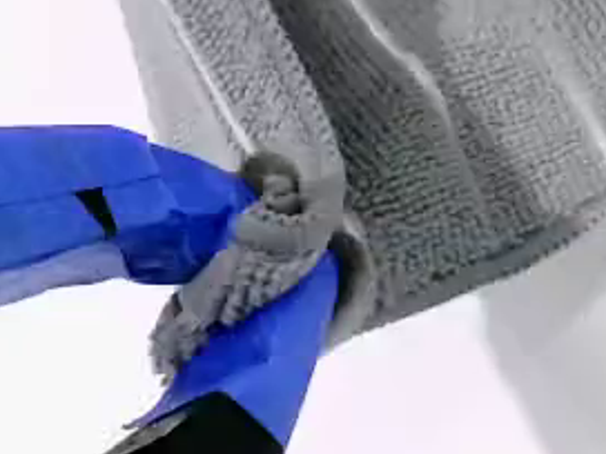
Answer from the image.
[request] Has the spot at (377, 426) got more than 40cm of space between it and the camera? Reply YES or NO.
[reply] NO
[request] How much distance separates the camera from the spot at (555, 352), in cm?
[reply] 20.1cm
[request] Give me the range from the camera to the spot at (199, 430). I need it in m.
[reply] 0.099m
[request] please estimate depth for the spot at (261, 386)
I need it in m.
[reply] 0.110m
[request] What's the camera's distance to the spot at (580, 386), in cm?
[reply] 20.0cm
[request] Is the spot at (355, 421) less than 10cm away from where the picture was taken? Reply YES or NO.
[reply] NO
